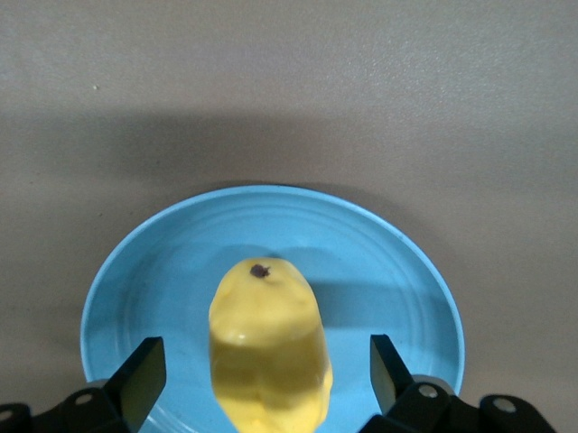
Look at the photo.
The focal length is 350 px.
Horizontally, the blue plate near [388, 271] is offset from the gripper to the right.
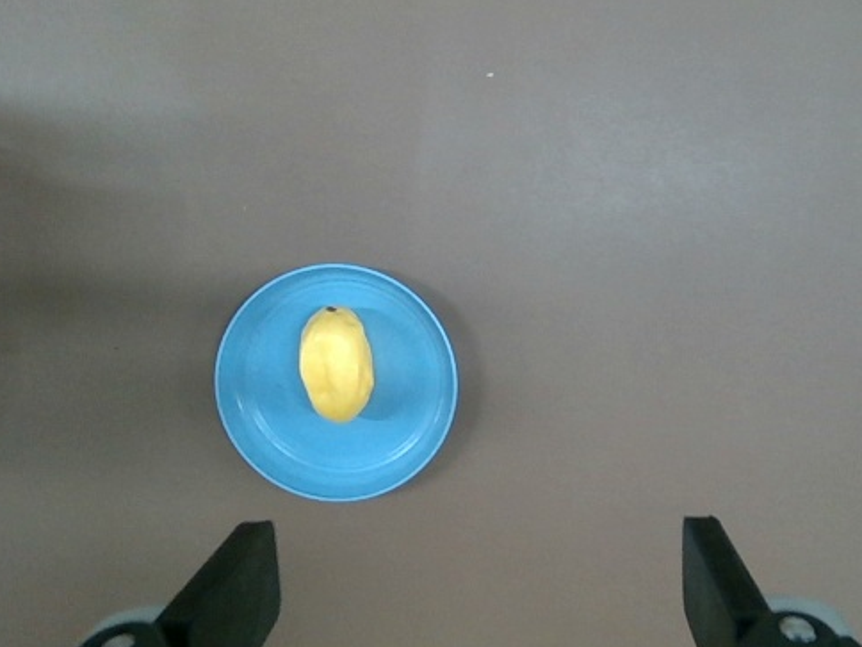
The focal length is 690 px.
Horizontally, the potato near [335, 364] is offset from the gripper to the left.
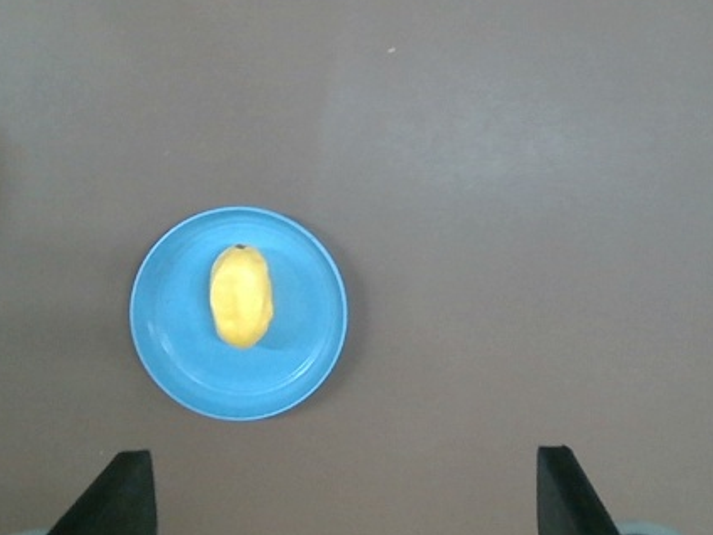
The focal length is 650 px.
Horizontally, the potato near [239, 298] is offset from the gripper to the left.
